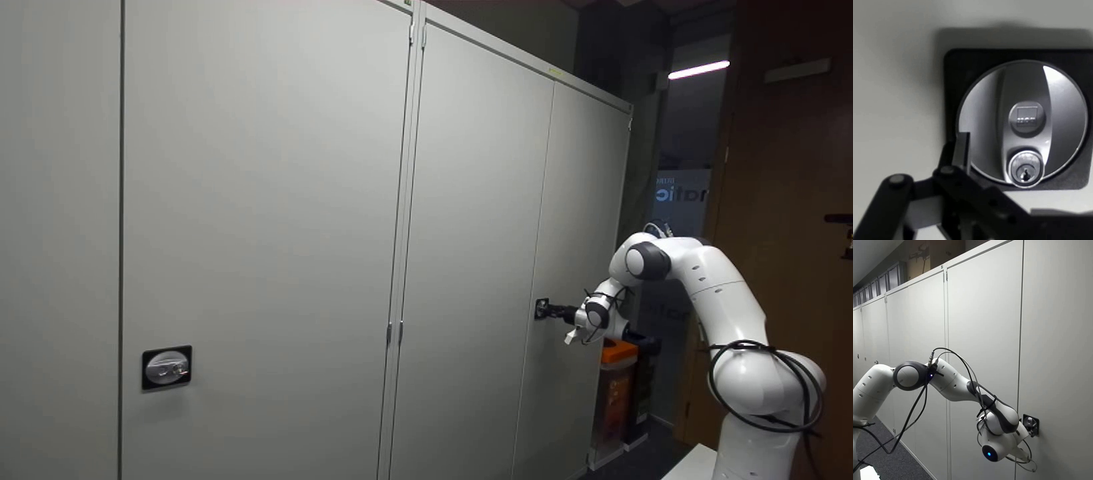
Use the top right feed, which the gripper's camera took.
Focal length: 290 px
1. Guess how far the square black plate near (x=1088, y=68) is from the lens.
15.1 centimetres
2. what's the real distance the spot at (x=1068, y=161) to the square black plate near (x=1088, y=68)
5.5 centimetres
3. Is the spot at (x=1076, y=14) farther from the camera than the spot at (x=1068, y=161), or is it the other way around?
the spot at (x=1068, y=161)
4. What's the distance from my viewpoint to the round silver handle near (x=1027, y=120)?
14.9 centimetres
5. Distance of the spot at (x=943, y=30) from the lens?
14.5 centimetres
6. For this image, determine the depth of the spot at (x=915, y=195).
10.9 centimetres
